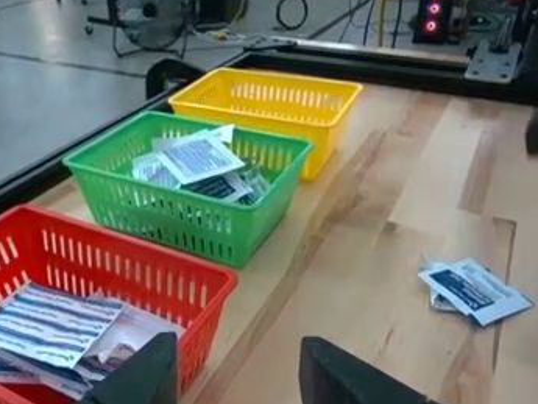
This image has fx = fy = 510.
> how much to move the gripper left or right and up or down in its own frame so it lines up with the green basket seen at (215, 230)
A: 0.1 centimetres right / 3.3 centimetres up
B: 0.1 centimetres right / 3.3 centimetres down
B
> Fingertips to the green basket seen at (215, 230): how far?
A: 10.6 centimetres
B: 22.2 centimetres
B
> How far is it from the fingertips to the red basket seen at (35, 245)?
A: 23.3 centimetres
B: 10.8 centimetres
A
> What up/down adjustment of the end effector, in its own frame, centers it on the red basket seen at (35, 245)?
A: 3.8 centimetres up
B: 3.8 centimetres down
B
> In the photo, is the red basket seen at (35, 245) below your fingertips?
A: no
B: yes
A
